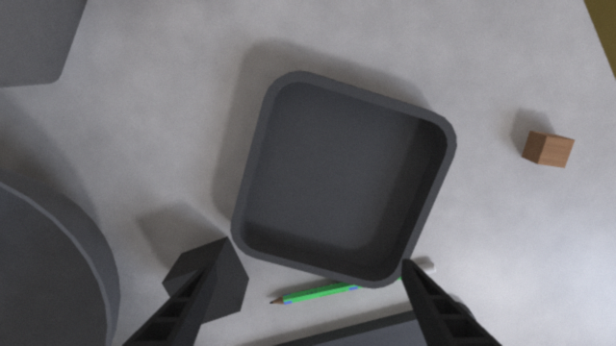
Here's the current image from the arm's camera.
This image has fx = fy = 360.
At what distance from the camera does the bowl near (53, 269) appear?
30.9 cm.
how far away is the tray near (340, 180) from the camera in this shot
28.6 cm.
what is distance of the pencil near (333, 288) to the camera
30.9 cm.
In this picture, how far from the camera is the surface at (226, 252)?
28.9 cm.
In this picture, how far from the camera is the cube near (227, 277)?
27.4 cm.
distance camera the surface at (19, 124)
27.7 cm.
